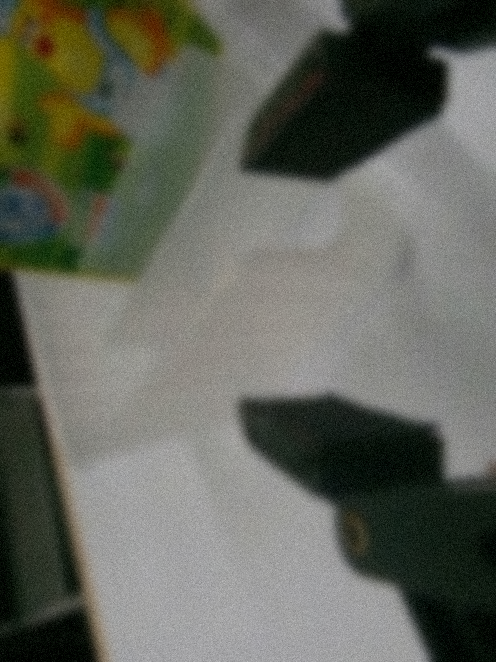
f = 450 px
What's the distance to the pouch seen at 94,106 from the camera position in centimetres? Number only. 20.8
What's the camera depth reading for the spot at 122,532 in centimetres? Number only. 32.6
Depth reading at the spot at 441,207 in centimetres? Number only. 16.4
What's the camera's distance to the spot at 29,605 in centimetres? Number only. 137.0
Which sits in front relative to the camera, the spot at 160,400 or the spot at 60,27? spot at 160,400
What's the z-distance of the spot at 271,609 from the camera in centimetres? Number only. 21.6
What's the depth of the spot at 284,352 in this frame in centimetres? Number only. 17.9
